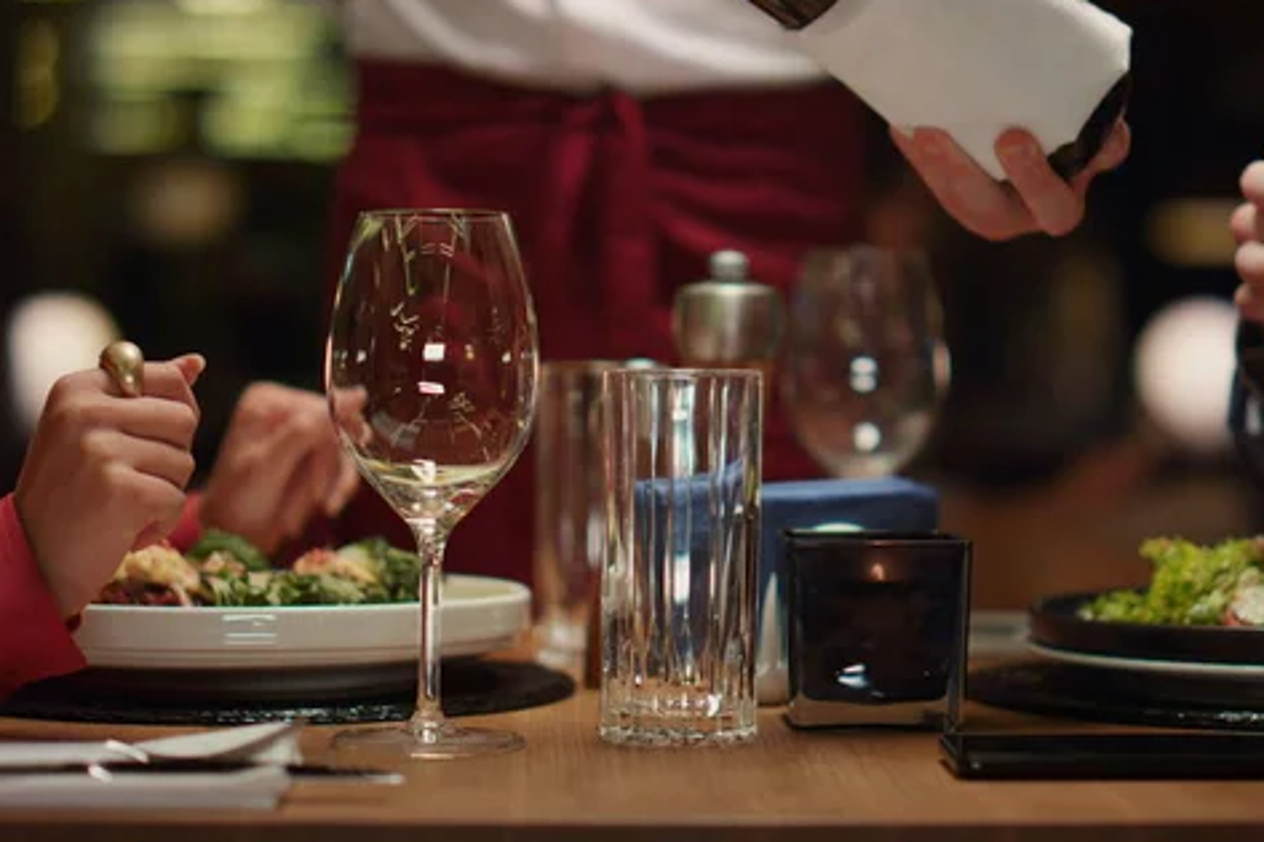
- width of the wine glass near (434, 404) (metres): 0.09
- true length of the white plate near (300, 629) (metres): 0.21
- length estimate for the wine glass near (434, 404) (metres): 0.24
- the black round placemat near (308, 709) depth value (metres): 1.53
